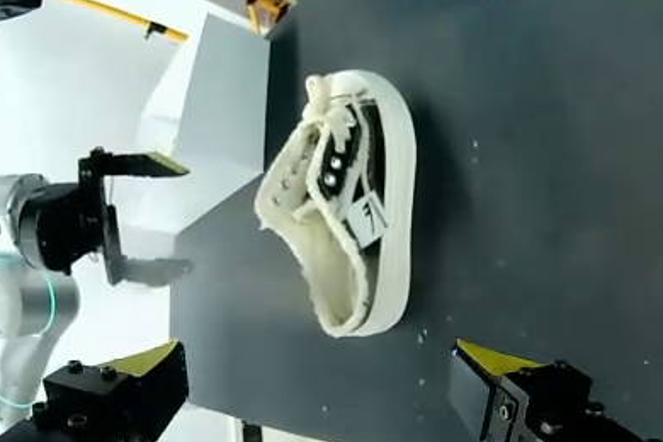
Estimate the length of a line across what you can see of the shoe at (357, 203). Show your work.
Actual span ≈ 13.6 cm
Opposite edges: (257, 199), (412, 206)
Apparent span = sqrt((412 - 257)^2 + (206 - 199)^2) = 155 px
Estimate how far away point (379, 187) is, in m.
0.297
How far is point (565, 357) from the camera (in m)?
0.185
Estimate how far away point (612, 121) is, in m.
0.182
